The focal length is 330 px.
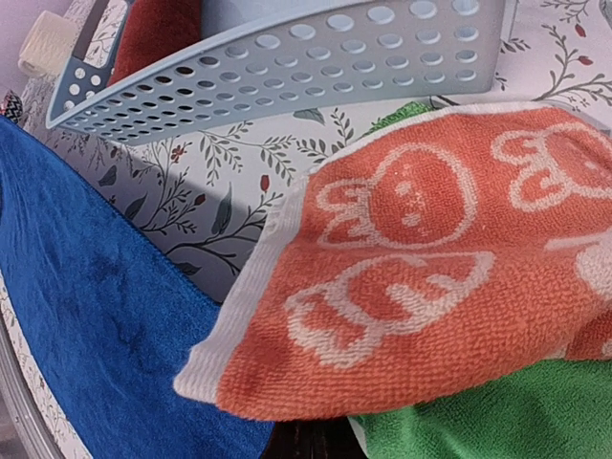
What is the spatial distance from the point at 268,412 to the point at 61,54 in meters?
0.59

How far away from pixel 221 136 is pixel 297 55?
0.10m

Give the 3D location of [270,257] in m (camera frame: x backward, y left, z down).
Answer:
(-0.124, 0.014, 0.011)

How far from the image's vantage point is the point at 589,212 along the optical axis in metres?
0.08

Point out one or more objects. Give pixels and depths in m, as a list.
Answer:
- green towel (497, 411): 0.089 m
- orange white-patterned towel (411, 259): 0.099 m

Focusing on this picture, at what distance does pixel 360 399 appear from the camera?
2.68 inches

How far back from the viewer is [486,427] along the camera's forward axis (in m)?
0.09

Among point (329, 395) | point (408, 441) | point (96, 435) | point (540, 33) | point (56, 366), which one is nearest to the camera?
point (329, 395)

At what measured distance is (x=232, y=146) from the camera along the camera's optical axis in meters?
0.20

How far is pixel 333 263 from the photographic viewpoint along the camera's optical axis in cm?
10.7

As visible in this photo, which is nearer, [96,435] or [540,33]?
[540,33]

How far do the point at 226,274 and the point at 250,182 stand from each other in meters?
0.06

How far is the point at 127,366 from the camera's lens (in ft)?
0.70

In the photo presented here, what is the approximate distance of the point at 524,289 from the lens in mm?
75

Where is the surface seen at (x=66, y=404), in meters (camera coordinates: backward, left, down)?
(-0.256, 0.268, 0.195)

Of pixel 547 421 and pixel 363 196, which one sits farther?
pixel 363 196

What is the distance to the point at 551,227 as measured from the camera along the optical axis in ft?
0.30

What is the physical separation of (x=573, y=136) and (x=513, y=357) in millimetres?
102
